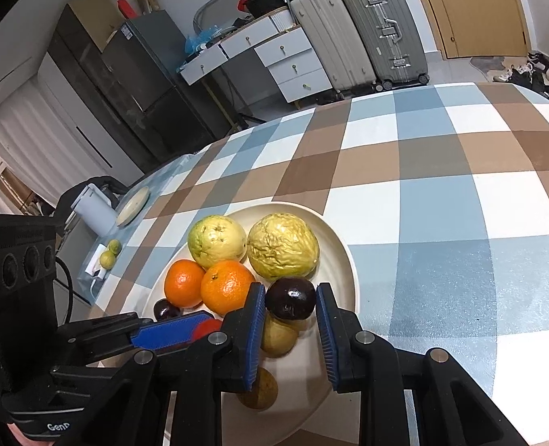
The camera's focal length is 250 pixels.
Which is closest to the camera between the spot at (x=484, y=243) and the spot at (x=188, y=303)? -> spot at (x=484, y=243)
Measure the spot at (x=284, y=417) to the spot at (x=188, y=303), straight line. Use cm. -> 12.3
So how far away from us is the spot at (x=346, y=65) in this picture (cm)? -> 127.9
